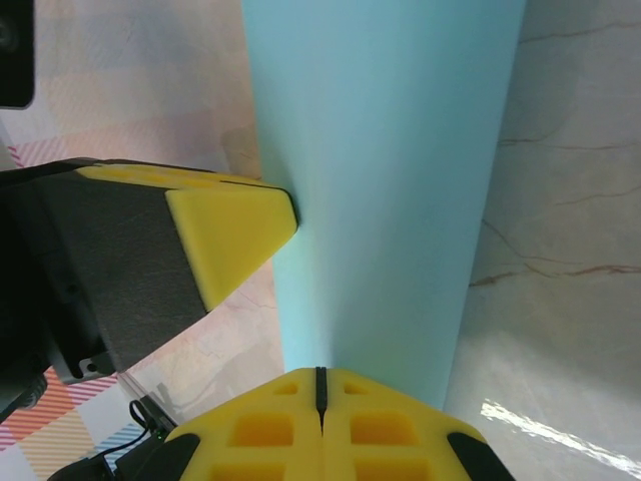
- Could you estimate how far the spot at 463,111 is from the camera?
(1) 7.8cm
(2) 13.2cm
- 1
- Work out how far the spot at 567,437 is from the camera's viewpoint.
(1) 13.1cm
(2) 6.2cm
(3) 9.0cm
- 3
- The spot at 18,345 — depth?
(1) 11.2cm
(2) 5.4cm
- 1
